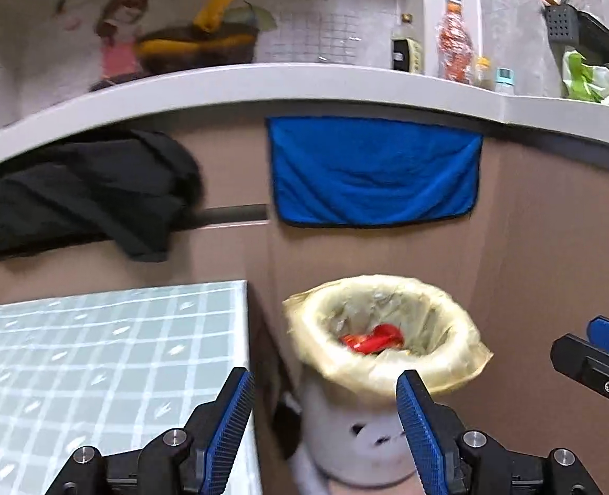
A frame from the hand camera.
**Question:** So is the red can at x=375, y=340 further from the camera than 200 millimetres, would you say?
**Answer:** Yes

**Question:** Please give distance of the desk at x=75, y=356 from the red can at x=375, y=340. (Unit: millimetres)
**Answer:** About 440 millimetres

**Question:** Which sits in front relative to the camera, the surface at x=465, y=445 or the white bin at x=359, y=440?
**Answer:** The surface at x=465, y=445

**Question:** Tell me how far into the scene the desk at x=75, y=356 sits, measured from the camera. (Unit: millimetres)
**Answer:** About 342 millimetres

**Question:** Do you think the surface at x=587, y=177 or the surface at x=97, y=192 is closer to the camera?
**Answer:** The surface at x=587, y=177

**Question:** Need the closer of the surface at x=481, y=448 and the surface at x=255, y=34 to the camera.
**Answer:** The surface at x=481, y=448

